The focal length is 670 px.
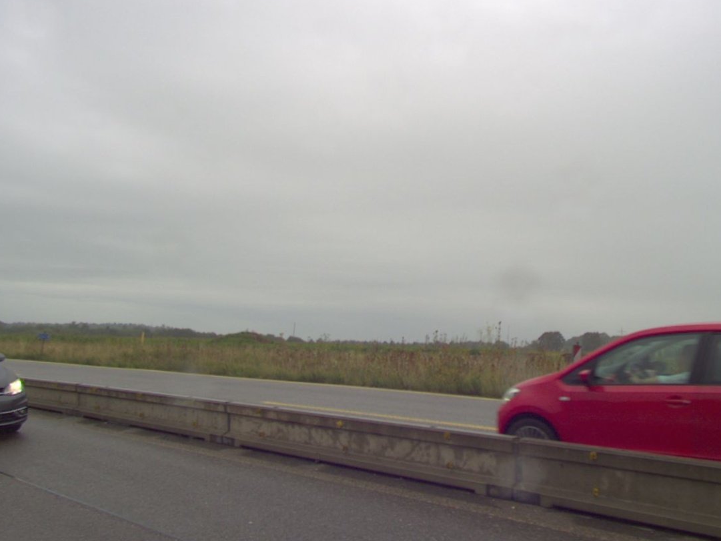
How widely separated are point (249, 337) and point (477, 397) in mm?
51580

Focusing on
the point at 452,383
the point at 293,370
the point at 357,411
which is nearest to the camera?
the point at 357,411

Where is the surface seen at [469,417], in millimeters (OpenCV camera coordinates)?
(1693, 2206, 10098)

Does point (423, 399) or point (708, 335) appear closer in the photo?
point (708, 335)

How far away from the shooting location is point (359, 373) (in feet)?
66.2

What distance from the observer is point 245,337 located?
64.3 metres

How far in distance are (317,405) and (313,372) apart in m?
8.89

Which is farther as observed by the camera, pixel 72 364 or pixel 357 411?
pixel 72 364

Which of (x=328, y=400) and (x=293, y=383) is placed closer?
(x=328, y=400)

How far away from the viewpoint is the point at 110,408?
399 inches

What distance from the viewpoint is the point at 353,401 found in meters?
12.7

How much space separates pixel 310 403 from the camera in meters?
12.5

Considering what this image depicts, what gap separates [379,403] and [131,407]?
4553 millimetres

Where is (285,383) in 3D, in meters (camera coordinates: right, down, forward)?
(-1.95, 2.91, 17.45)

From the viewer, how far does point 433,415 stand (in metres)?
10.6

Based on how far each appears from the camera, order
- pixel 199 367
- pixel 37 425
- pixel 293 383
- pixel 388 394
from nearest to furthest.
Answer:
pixel 37 425 → pixel 388 394 → pixel 293 383 → pixel 199 367

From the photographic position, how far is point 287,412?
1136 centimetres

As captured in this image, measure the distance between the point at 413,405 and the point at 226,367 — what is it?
10.8m

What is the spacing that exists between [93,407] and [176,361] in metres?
14.6

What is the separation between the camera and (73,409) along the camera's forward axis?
10.9 m

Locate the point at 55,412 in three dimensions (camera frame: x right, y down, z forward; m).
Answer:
(-5.04, 2.30, 11.14)

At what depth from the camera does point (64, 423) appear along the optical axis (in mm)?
10172

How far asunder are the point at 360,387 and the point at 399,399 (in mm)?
4169
